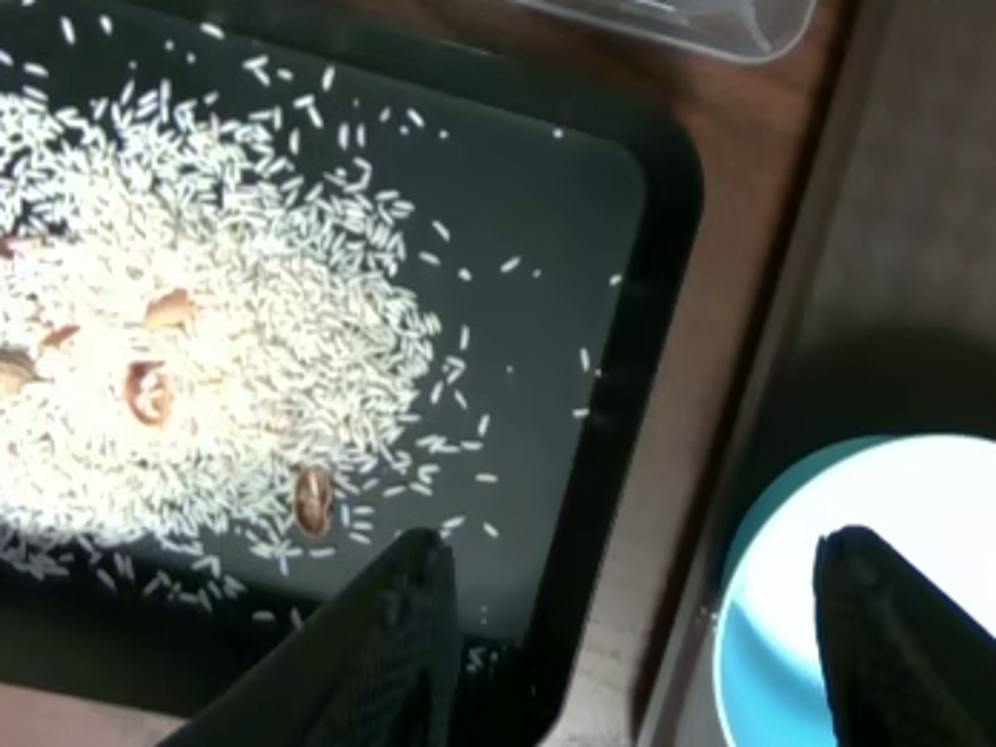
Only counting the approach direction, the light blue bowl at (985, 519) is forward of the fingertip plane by 15.0cm.
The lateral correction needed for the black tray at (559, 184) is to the left.
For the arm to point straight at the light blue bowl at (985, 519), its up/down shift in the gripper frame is 12.9cm down.
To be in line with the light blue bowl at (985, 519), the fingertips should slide 11.1cm right.
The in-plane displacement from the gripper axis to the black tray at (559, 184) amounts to 2.0cm left and 3.5cm down.
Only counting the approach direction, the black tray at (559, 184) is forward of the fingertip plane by 19.1cm.
